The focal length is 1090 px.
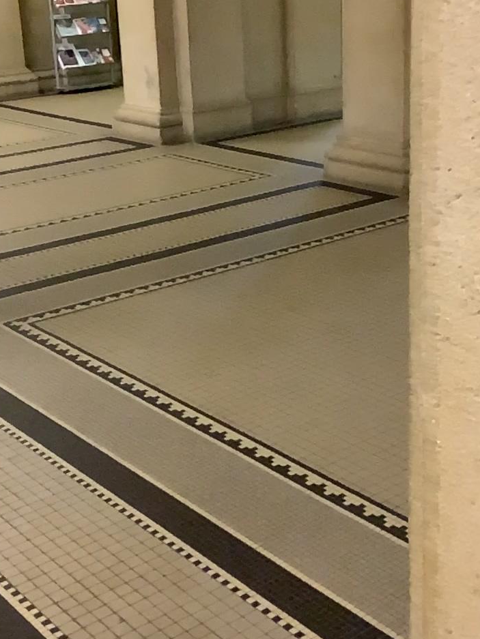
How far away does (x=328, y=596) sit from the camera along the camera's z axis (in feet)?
8.81

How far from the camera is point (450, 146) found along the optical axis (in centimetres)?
98

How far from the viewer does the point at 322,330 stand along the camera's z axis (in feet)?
14.3

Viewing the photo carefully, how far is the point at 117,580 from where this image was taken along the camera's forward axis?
110 inches

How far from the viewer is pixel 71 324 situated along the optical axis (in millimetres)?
4570

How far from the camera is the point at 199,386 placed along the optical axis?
3929 mm

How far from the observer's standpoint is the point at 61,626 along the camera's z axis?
2.62 m

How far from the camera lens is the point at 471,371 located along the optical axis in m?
1.03

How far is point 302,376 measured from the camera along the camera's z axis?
3.96m
